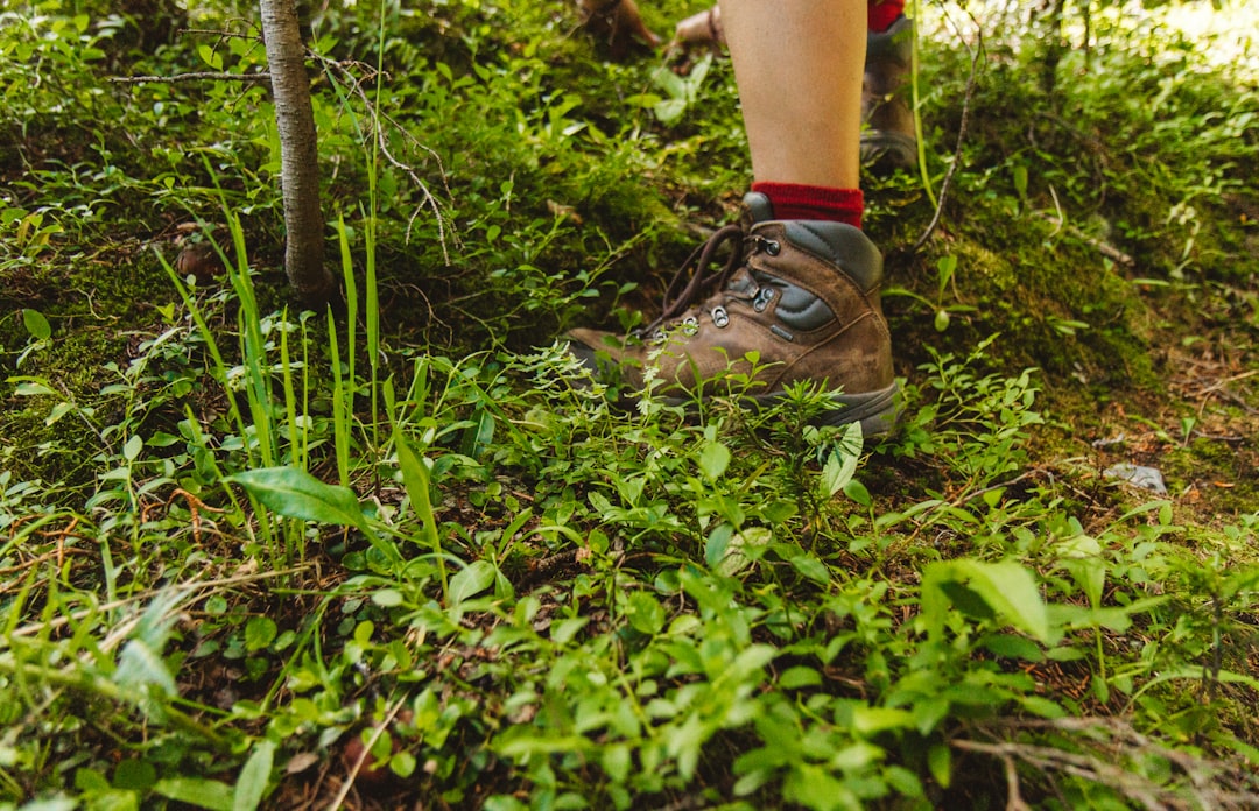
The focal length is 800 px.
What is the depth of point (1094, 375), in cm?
85.4
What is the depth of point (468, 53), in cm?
102.9
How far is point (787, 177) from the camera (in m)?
0.68
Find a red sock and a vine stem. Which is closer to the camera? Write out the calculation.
Red sock: at (814, 202), depth ≈ 68.1 cm
Vine stem: at (961, 141), depth ≈ 81.9 cm
Depths: 68.1 < 81.9
Closer: red sock
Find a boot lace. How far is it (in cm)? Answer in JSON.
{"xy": [697, 277], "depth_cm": 75.2}
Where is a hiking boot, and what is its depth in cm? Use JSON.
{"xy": [769, 322], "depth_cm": 69.7}
